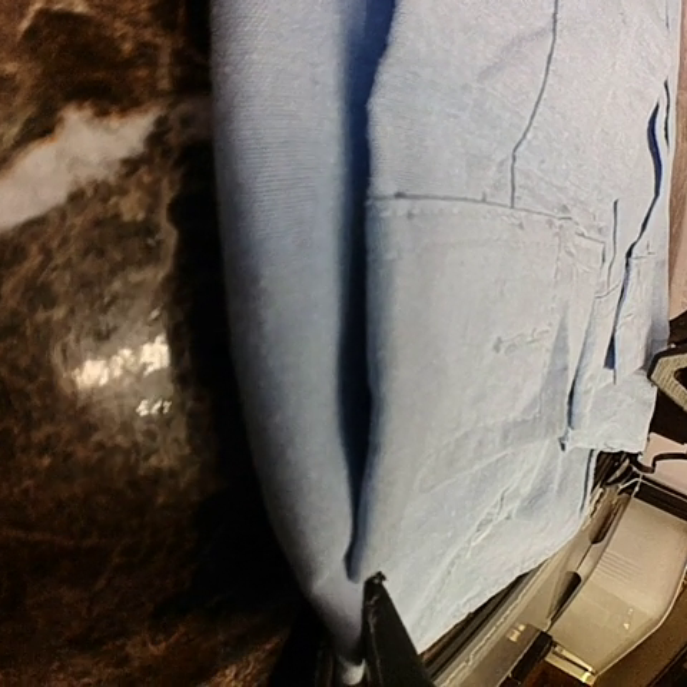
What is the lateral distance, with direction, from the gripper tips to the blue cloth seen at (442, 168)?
right by 0.015m
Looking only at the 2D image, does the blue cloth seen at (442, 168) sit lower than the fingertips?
no
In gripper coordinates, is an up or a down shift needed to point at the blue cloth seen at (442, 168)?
up
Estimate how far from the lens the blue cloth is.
around 0.079m
